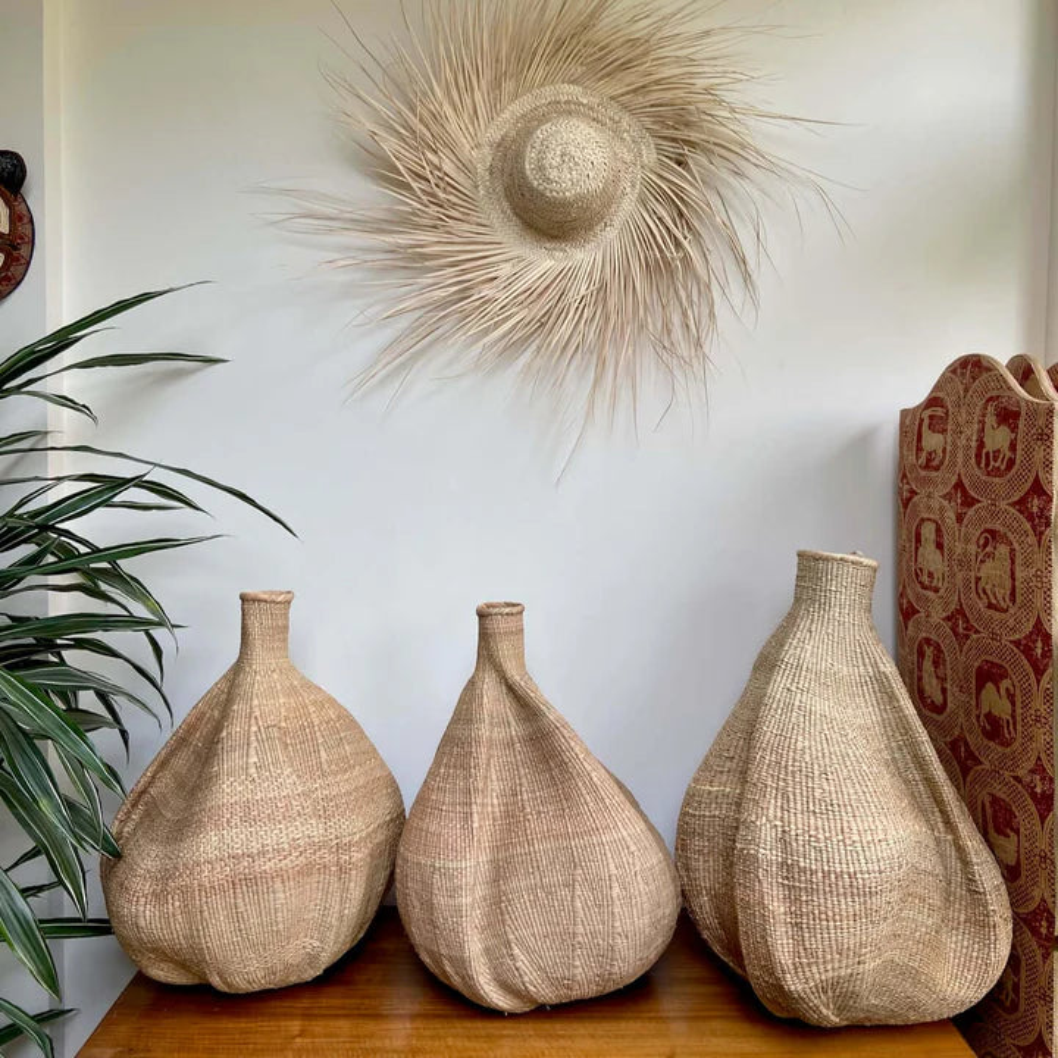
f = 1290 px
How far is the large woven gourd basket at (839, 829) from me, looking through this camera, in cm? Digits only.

147.5

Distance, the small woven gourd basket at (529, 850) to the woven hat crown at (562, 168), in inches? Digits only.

34.9

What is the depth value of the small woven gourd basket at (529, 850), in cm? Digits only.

153.6

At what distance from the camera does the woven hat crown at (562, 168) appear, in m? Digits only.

1.724

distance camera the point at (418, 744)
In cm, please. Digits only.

185.8

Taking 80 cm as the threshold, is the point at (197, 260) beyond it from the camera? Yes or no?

yes

